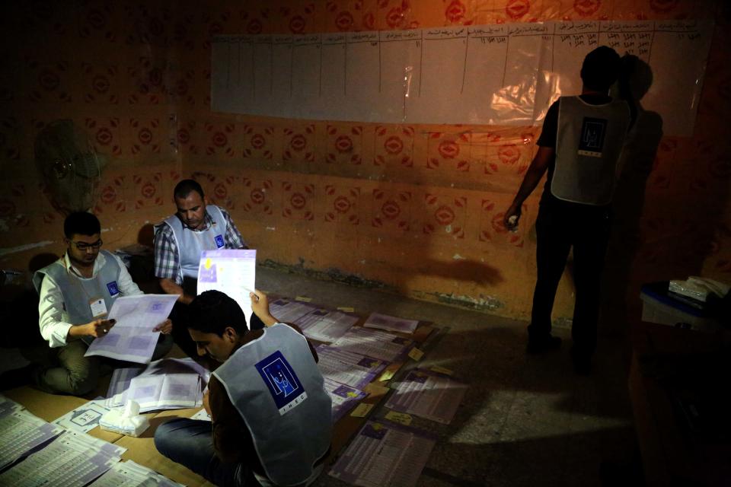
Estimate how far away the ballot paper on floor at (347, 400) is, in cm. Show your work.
Edge pixels: (335, 381), (335, 422)
Physical size ≈ 21.6 cm
Size in the image = 422 - 381 = 41 px
Focal length ≈ 480 px
Depth = focal length × physical size / size in the image = 480 × 21.6 / 41 = 252.9 cm
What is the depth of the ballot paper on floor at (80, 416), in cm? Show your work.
Edge pixels: (58, 425), (104, 400)
Physical size ≈ 24.8 cm
Size in the image = √((104 - 58)² + (425 - 400)²) = 52 px
Depth = focal length × physical size / size in the image = 480 × 24.8 / 52 = 228.9 cm
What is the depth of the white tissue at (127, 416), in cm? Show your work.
Edge pixels: (99, 421), (149, 421)
Physical size ≈ 22.7 cm
Size in the image = 149 - 99 = 50 px
Depth = focal length × physical size / size in the image = 480 × 22.7 / 50 = 217.9 cm
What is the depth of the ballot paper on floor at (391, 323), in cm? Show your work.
Edge pixels: (366, 319), (416, 328)
Physical size ≈ 36.3 cm
Size in the image = √((416 - 366)² + (328 - 319)²) = 51 px
Depth = focal length × physical size / size in the image = 480 × 36.3 / 51 = 341.6 cm
